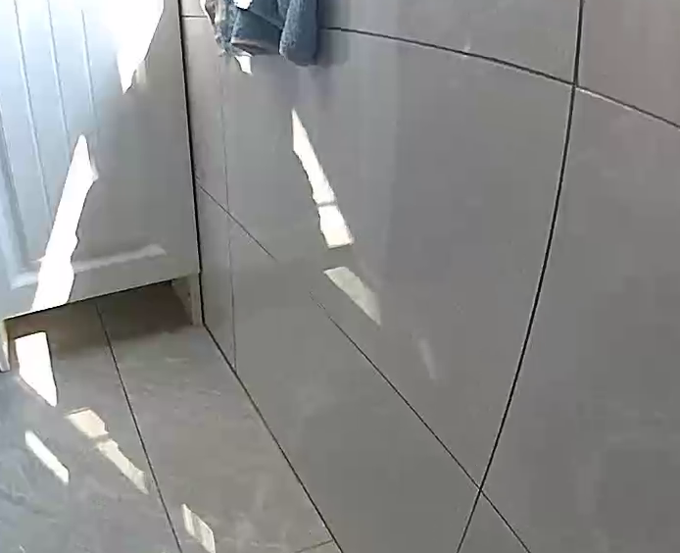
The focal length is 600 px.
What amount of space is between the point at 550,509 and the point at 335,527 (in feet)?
1.43

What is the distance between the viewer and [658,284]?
0.28 meters

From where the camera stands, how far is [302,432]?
2.617 ft

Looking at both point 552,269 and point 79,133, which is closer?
point 552,269

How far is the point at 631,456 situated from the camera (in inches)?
11.90

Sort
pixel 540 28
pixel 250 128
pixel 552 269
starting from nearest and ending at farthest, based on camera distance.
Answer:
1. pixel 540 28
2. pixel 552 269
3. pixel 250 128

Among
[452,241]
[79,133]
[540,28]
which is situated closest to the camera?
[540,28]

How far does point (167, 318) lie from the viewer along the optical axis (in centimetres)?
119.8

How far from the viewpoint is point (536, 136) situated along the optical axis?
1.103ft

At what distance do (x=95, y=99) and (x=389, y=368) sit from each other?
2.182 feet

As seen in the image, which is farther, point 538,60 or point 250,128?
point 250,128

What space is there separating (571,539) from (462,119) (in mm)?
280

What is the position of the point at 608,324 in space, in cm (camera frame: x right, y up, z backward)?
(14.9, -1.7, -31.2)

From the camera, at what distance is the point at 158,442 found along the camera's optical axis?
0.88 metres

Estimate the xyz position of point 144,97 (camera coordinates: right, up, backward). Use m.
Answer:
(-0.301, 0.308, -0.933)

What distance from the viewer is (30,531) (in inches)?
27.44

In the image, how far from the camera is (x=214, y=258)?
1.03 m

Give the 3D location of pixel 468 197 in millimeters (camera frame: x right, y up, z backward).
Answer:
(88, 56, -405)

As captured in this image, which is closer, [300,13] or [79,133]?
[300,13]

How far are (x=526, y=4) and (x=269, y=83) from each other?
39.2 cm

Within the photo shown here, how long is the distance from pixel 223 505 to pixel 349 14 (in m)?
0.64

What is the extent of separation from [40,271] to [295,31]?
27.03 inches

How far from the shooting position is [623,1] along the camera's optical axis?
0.839 feet
